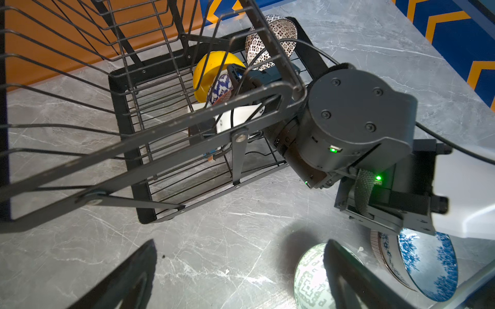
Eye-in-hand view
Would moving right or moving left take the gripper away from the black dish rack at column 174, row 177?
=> right
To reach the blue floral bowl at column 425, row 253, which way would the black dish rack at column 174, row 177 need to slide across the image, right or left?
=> right
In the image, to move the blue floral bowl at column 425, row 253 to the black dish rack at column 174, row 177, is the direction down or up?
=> up
